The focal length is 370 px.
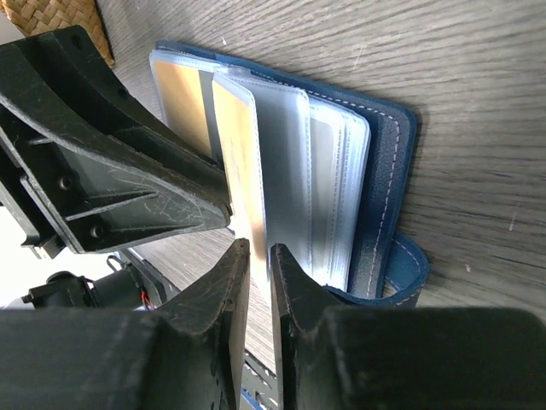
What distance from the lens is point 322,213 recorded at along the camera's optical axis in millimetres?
135

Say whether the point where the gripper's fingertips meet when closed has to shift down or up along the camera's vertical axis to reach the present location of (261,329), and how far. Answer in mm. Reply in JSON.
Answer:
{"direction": "down", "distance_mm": 66}

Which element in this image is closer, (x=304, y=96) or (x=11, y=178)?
(x=304, y=96)

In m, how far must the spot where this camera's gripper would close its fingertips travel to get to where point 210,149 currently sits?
0.07

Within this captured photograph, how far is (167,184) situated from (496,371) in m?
0.15

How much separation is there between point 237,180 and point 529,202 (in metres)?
0.11

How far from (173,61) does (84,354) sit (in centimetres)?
18.1

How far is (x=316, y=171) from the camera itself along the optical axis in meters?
0.13

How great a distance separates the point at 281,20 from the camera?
0.425 feet

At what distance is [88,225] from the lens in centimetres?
18.7

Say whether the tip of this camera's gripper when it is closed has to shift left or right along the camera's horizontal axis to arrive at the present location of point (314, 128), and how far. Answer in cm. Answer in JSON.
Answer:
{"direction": "right", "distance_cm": 1.9}

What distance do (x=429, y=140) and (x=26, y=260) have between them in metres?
0.82

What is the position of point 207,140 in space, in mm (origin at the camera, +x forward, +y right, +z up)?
(192, -34, 34)

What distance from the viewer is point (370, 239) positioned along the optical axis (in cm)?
12.5

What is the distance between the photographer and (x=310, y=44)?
123 mm

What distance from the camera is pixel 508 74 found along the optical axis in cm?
8.0

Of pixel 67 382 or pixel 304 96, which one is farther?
pixel 304 96

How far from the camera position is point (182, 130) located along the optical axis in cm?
20.9

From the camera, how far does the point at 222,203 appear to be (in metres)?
0.17

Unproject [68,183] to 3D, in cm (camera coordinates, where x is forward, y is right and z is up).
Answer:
(17.7, -9.9, 1.1)

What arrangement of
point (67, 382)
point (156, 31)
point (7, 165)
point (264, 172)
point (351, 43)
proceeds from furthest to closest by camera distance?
point (156, 31) > point (7, 165) > point (264, 172) > point (351, 43) > point (67, 382)

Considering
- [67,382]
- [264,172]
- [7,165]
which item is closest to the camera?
[67,382]

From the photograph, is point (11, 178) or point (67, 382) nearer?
point (67, 382)

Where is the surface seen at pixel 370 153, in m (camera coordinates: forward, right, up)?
(0.113, 0.030, 0.016)

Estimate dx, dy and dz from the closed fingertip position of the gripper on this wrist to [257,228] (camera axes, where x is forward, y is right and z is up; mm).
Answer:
(5, -1, 8)

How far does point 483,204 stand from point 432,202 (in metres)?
0.01
